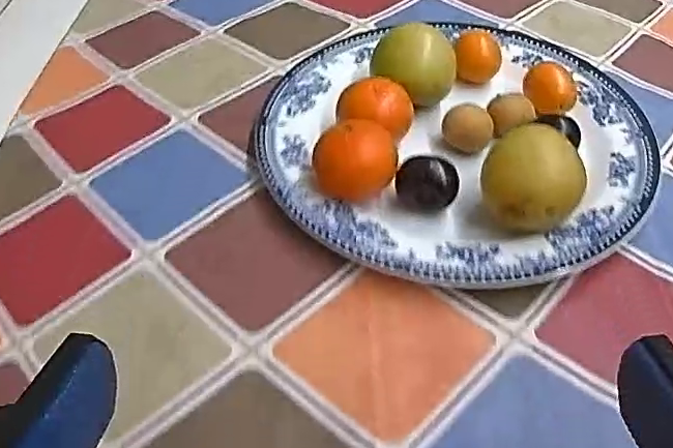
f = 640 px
[request] Estimate the camera's range to the small orange at (x=353, y=157). Answer in a sentence.
[reply] From the look of it, the small orange at (x=353, y=157) is 0.292 meters from the camera.
[request] Estimate the camera's range to the blue-and-white plate. Answer in a sentence.
[reply] From the look of it, the blue-and-white plate is 0.282 meters from the camera.
[request] how wide the small orange at (x=353, y=157) is? Answer in a sentence.
[reply] In reality, the small orange at (x=353, y=157) is 0.040 meters wide.
